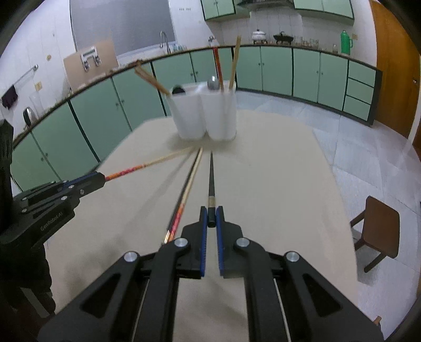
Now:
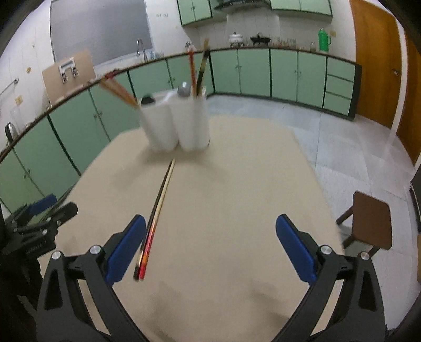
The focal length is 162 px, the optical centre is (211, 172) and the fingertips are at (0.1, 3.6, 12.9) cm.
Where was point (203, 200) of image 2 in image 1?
[230, 187]
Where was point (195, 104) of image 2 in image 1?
[225, 97]
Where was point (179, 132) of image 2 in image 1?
[207, 122]
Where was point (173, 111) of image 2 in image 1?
[203, 103]
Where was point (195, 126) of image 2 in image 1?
[224, 118]
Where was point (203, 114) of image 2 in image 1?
[232, 107]
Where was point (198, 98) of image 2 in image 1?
[230, 91]
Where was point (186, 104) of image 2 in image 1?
[216, 97]
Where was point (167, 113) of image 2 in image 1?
[197, 103]
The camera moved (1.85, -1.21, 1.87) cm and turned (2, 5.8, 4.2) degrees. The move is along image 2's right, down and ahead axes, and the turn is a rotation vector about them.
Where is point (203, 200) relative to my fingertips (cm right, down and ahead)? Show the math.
Same point in image 1: (230, 187)
Lens distortion: too large to triangulate
Depth ≈ 24.7 cm
Right of the camera = (x - centre x) · depth / focal length = (203 - 211) · 24.7 / 162 = -1.2 cm
Down from the camera = (y - centre y) · depth / focal length = (200 - 172) · 24.7 / 162 = 4.3 cm
Offset = (right, down, depth) - fingertips = (-1.2, 4.3, 24.7) - (0.1, 3.6, 12.9) = (-1.3, 0.7, 11.8) cm
Between the fingers? no
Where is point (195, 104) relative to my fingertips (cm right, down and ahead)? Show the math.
Same point in image 1: (225, 97)
Lens distortion: small
Corrected for the turn = (225, 97) rotated by (-2, -5.8, -4.2) degrees = (203, 104)
Disparity in x = 203 - 195 = 8 px, too small to triangulate
Depth ≈ 27.7 cm
Right of the camera ≈ -2.8 cm
Down from the camera ≈ -12.5 cm
Offset = (right, down, depth) - fingertips = (-2.8, -12.5, 27.7) - (0.1, 3.6, 12.9) = (-2.9, -16.1, 14.8) cm
Between the fingers? no
